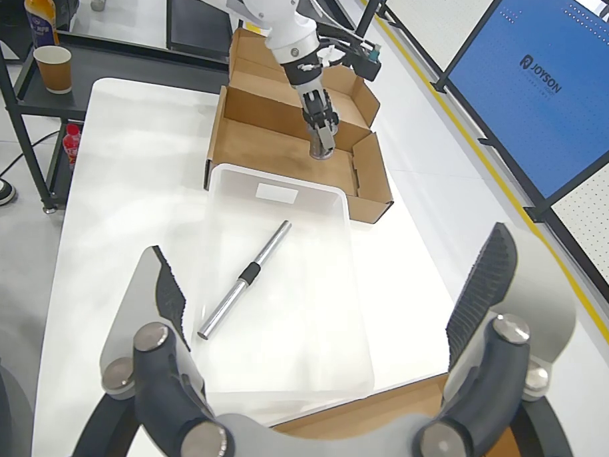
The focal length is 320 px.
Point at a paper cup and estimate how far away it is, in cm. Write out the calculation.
Pixel: (52, 58)
Edges: (52, 45), (52, 92)
Size in the image = 92 − 45 = 47 px
Physical size ≈ 10.4 cm
Depth = focal length × physical size ÷ size in the image = 320 × 10.4 ÷ 47 = 70.8 cm
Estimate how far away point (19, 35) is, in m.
1.119
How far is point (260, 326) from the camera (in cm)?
40.9
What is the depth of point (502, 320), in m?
0.075
